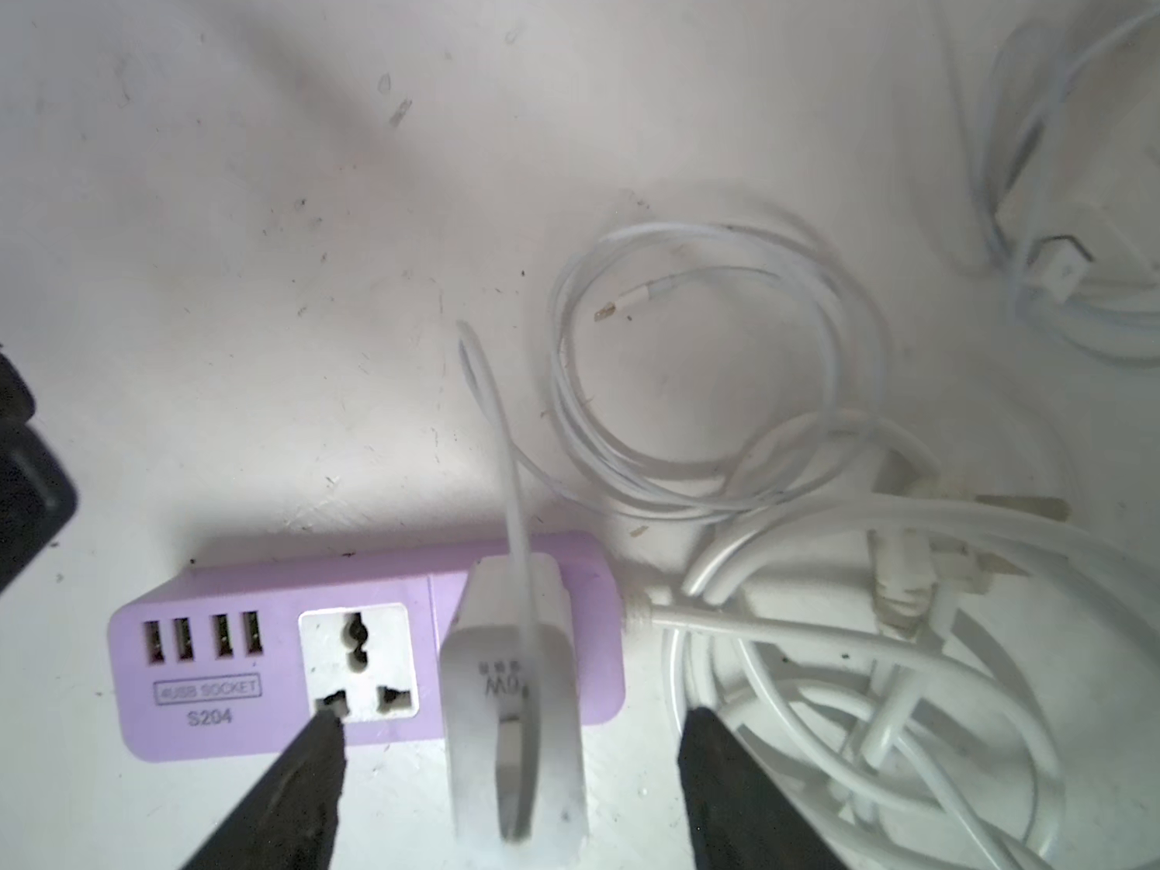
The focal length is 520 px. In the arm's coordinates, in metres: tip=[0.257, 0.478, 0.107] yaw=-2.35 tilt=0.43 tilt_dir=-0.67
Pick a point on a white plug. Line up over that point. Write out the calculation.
White plug: pixel (485, 681)
Going straight down, the gripper lands at: (514, 696)
Offset right in the image ≈ -0.006 m
Offset up in the image ≈ 0.003 m
Image right, in the arm's axes = (cos(yaw), sin(yaw)) = (cos(-2.35), sin(-2.35)) = (-0.703, -0.711)
Image up, in the arm's axes = (-sin(yaw), cos(yaw)) = (0.711, -0.703)
Move = offset right × image right + offset up × image up = -0.006 × (-0.703, -0.711) + 0.003 × (0.711, -0.703) = (0.006, 0.002) m
New position = tip + move = (0.257, 0.478) + (0.006, 0.002) = (0.263, 0.480) m
Distance to move = √(0.006² + 0.002²) = 0.006 m
Already lined up (within 0.02 m)? 0.006 < 0.02, so yes
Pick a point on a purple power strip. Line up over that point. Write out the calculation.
Purple power strip: pixel (252, 684)
Going straight down, the gripper lands at: (514, 696)
Offset right in the image ≈ -0.083 m
Offset up in the image ≈ -0.024 m, ignoring height (the point only appears above the landing spot because of the viewpoint)
Image right, in the arm's axes = (cos(yaw), sin(yaw)) = (cos(-2.35), sin(-2.35)) = (-0.703, -0.711)
Image up, in the arm's axes = (-sin(yaw), cos(yaw)) = (0.711, -0.703)
Move = offset right × image right + offset up × image up = -0.083 × (-0.703, -0.711) + (-0.024) × (0.711, -0.703) = (0.041, 0.076) m
New position = tip + move = (0.257, 0.478) + (0.041, 0.076) = (0.298, 0.554) m
Distance to move = √(0.041² + 0.076²) = 0.086 m
Already lined up (within 0.02 m)? 0.086 ≥ 0.02, so no
